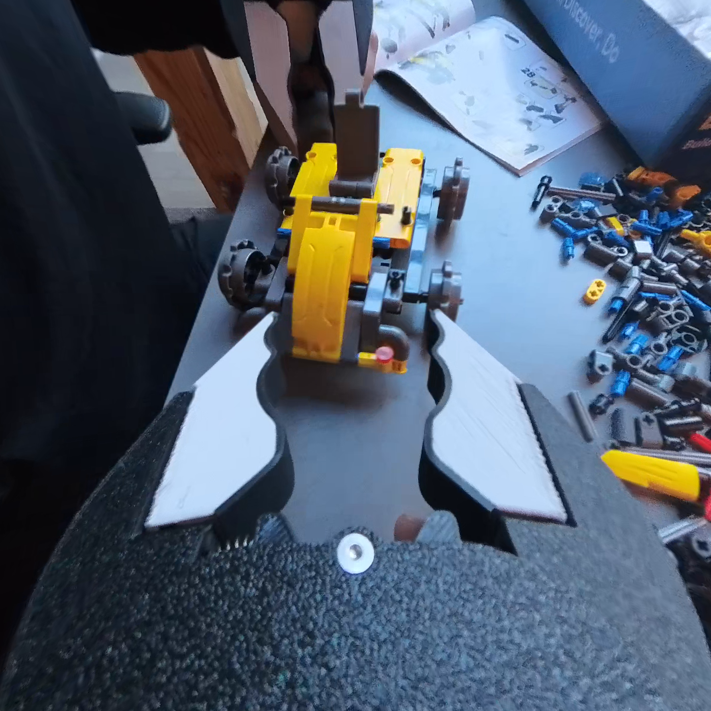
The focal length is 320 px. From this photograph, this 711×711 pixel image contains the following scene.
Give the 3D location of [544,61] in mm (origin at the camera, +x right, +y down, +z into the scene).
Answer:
(167, -260, 276)

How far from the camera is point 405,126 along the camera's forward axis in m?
0.264

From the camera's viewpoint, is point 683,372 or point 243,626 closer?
point 243,626

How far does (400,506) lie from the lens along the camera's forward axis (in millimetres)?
151

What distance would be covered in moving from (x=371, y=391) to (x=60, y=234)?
0.178m

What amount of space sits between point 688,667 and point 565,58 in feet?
1.370

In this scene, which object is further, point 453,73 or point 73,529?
point 453,73

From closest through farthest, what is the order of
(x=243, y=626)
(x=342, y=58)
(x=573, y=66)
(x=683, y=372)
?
(x=243, y=626)
(x=683, y=372)
(x=342, y=58)
(x=573, y=66)

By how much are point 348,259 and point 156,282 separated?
0.585ft

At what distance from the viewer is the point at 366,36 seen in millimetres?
207

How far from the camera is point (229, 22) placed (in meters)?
0.196

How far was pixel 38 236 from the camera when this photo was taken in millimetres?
153

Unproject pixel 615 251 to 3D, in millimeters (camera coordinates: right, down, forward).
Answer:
(156, -63, 191)

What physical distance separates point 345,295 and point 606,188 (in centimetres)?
20.3

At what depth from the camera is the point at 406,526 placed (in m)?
0.147

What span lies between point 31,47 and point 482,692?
0.271 m

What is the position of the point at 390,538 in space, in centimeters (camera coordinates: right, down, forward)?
(1.6, 8.1, 14.6)

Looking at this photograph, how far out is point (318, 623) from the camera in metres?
0.045

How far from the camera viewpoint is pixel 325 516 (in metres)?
0.151

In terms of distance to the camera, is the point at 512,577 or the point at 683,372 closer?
the point at 512,577

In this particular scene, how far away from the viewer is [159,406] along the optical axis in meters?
0.278

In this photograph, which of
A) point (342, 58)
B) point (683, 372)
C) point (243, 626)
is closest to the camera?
point (243, 626)

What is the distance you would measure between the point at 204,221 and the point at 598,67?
0.403 m
